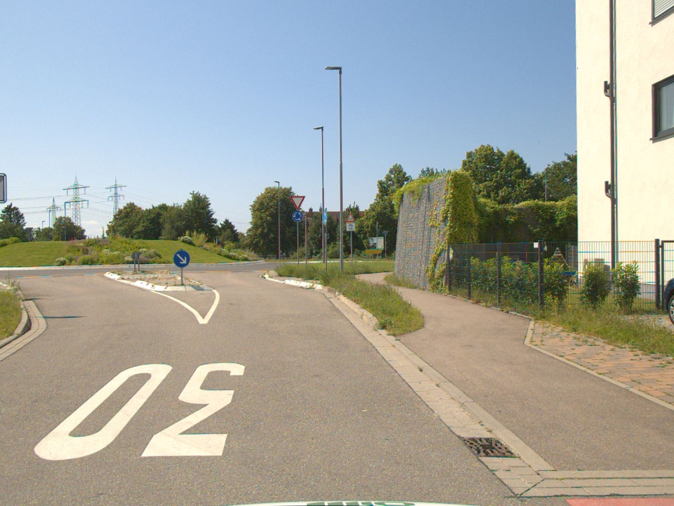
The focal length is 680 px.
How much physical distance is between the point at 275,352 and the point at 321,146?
3233 cm

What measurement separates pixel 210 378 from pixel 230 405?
1469mm

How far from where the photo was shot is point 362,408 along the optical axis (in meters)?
6.63

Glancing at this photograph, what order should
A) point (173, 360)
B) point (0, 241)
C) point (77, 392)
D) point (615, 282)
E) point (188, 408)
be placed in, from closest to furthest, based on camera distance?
1. point (188, 408)
2. point (77, 392)
3. point (173, 360)
4. point (615, 282)
5. point (0, 241)

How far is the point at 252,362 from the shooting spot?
9200 millimetres

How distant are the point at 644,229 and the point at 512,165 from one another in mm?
56723

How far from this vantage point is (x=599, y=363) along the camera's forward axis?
352 inches

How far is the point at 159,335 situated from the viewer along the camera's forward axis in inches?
469

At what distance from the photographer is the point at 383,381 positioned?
26.2ft

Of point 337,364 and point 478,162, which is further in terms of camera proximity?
point 478,162

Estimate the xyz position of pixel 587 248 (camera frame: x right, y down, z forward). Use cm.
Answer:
(790, -15, 2166)

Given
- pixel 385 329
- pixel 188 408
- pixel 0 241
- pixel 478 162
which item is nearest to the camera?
pixel 188 408

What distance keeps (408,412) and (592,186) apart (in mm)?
16630

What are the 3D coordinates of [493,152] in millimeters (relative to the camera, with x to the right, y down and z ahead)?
(17221, -10544, 75288)

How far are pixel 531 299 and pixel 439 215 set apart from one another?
27.0ft

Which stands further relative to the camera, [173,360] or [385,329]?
[385,329]

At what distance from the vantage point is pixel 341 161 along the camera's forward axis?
87.2ft

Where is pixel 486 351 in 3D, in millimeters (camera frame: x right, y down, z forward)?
(2197, 1380, 10023)

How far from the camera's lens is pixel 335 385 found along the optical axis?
7783 mm

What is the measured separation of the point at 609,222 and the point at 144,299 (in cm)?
1387

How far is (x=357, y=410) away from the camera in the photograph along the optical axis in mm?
6522

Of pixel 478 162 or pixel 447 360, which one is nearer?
pixel 447 360

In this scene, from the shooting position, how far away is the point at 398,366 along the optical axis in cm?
901
